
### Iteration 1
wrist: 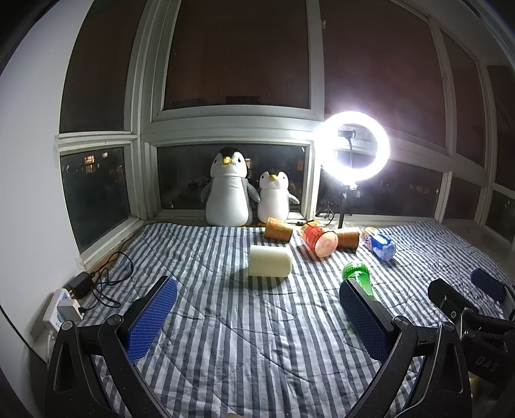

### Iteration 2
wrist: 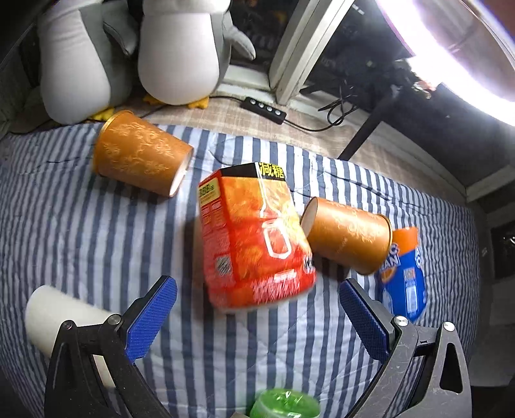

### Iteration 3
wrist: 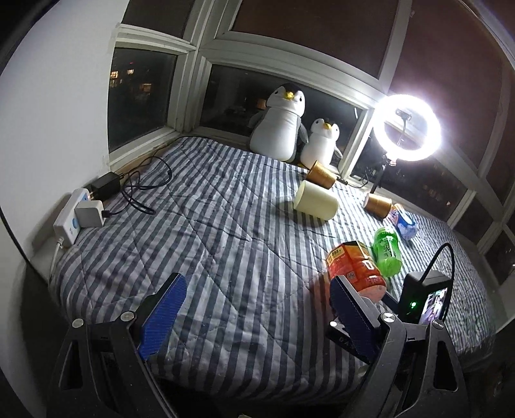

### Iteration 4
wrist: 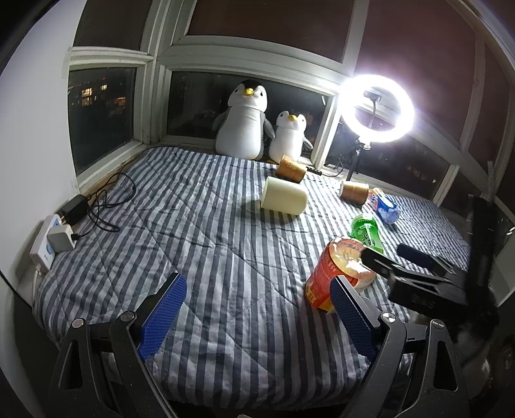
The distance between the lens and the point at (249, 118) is 60 centimetres.
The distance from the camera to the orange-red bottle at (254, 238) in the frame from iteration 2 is 12 centimetres.
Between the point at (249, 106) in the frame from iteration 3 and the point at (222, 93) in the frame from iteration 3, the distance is 13 centimetres.
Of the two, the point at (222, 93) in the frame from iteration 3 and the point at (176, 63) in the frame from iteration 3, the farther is the point at (222, 93) in the frame from iteration 3.
